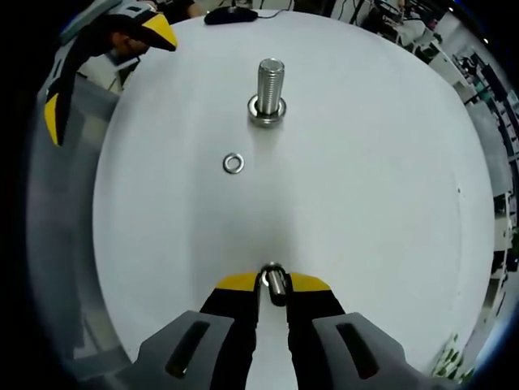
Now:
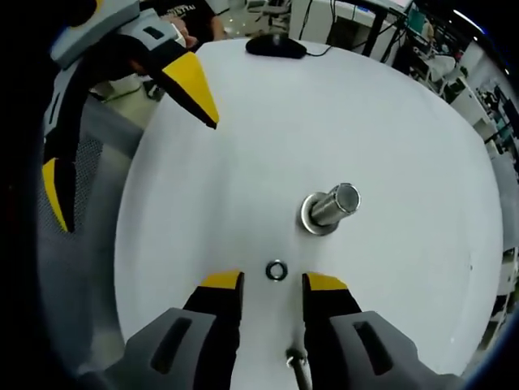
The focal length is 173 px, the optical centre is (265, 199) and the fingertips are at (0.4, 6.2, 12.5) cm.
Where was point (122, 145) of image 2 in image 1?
[100, 113]
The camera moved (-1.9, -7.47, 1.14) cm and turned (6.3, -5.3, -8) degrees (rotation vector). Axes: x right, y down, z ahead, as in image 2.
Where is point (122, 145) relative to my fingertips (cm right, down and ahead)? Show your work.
Same point in image 1: (100, 113)
Lens distortion: too large to triangulate
Estimated depth ≈ 17.3 cm
Right of the camera ≈ -20.3 cm
Down from the camera ≈ -7.5 cm
From the fingertips = (right, down, depth) - fingertips = (-20.3, -7.5, 17.3) - (0.4, 6.2, 12.5) = (-20.7, -13.7, 4.8) cm
Between the fingers? no
